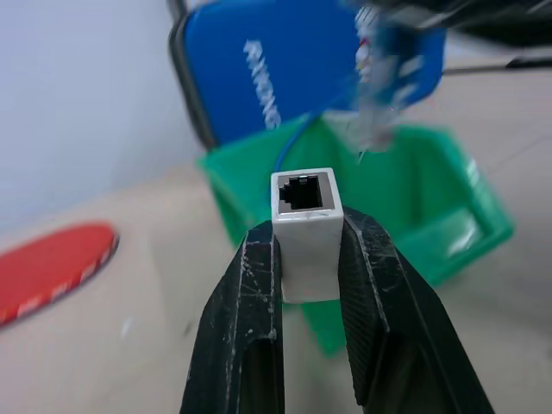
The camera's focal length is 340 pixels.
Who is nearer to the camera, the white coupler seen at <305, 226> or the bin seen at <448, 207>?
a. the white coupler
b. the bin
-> a.
